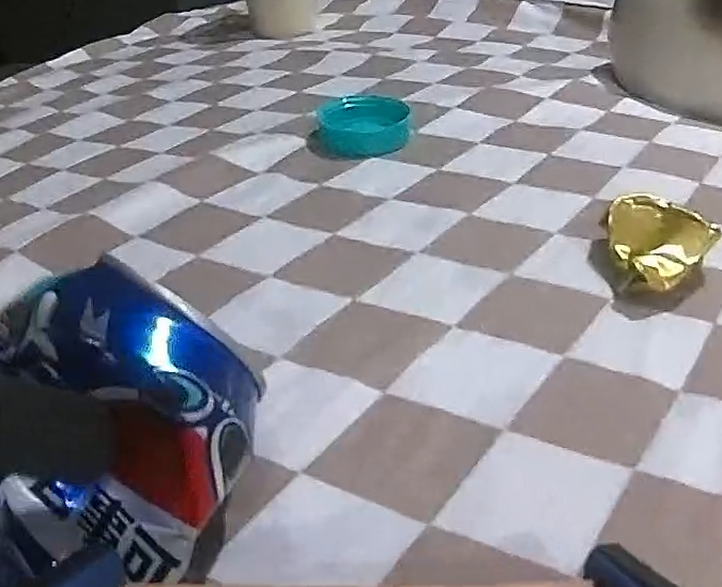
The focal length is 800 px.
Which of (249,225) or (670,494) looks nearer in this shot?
(670,494)

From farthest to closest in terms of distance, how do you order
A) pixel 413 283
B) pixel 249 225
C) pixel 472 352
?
pixel 249 225, pixel 413 283, pixel 472 352

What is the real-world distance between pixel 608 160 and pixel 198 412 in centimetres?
28.0

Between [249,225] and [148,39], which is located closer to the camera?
[249,225]

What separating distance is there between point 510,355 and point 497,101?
0.254 metres

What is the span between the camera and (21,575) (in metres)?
0.132

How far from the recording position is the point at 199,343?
0.162 meters

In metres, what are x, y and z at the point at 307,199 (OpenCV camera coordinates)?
(-0.024, -0.042, 0.355)

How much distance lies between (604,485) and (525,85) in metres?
0.344

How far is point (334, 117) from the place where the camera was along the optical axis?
1.378 feet

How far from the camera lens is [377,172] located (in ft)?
1.232

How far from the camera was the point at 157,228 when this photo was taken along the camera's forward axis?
0.341 meters

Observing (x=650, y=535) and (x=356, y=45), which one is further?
(x=356, y=45)

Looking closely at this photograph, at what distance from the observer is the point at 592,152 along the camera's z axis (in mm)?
381

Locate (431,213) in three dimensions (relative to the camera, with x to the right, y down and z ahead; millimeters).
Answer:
(30, -34, 334)

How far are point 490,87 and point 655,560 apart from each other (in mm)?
370

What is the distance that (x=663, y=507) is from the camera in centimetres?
18.1

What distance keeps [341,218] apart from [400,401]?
0.414 feet

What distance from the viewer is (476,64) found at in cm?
52.5

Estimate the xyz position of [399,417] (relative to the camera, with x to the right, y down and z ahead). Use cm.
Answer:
(1.1, 3.4, 22.0)

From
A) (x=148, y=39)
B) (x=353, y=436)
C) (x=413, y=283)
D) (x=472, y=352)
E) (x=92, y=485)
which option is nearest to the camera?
(x=92, y=485)

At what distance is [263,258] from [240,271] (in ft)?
0.041

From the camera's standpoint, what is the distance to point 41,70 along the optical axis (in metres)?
0.629
